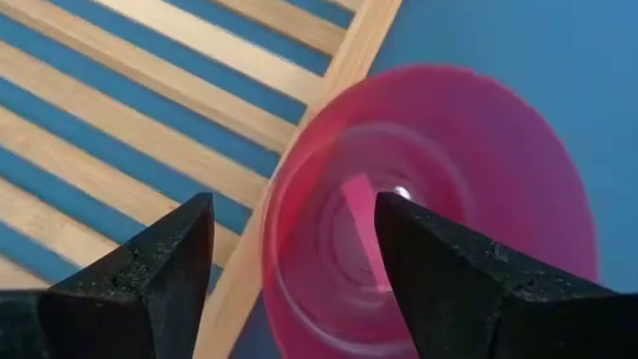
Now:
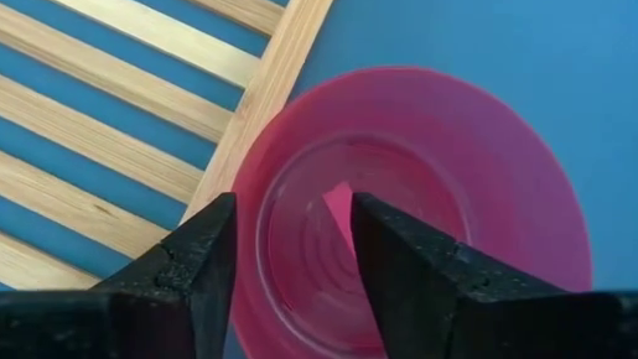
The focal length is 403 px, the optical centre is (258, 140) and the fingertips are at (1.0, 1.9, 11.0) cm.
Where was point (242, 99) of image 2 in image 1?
[304, 115]
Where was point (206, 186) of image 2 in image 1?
[267, 192]
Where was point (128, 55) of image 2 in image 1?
[201, 71]
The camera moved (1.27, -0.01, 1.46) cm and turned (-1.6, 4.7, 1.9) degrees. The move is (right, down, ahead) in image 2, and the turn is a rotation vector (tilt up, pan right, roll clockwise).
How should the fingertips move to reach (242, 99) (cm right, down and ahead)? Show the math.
Match in image 1: (304, 115)
Lens distortion: small
With the camera's turn undone = (304, 115) rotated by (1.6, -4.7, -1.9) degrees = (270, 103)
Shift in x = 270 − 242 = 28 px
Pixels from centre = 270 − 258 = 12 px
Depth = (focal length × move right − pixels from centre × move ahead) / shift = (403 × 1.27 − 12 × 1.46) / 28 = (511.81 − 17.52) / 28 = 494.29 / 28 = 17.7 cm
Right of the camera = (x − centre x) × depth / focal length = (242 − 258) × 17.7 / 403 = -0.7 cm
Down from the camera = (y − centre y) × depth / focal length = (99 − 140) × 17.7 / 403 = -1.8 cm
Offset = (right, down, depth) − fingertips = (-0.7, -1.8, 17.7) − (1.0, 1.9, 11.0) = (-1.7, -3.7, 6.7) cm
Between the fingers? no
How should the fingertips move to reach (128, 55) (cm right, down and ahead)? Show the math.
Match in image 1: (201, 71)
Lens distortion: small
With the camera's turn undone = (201, 71) rotated by (1.6, -4.7, -1.9) degrees = (164, 61)
Shift in x = 164 − 128 = 36 px
Pixels from centre = 164 − 258 = -94 px
Depth = (focal length × move right − pixels from centre × move ahead) / shift = (403 × 1.27 − (-94) × 1.46) / 36 = (511.81 − (-137.24)) / 36 = 649.05 / 36 = 18.0 cm
Right of the camera = (x − centre x) × depth / focal length = (128 − 258) × 18.0 / 403 = -5.8 cm
Down from the camera = (y − centre y) × depth / focal length = (55 − 140) × 18.0 / 403 = -3.8 cm
Offset = (right, down, depth) − fingertips = (-5.8, -3.8, 18.0) − (1.0, 1.9, 11.0) = (-6.8, -5.7, 7.0) cm
Between the fingers? no
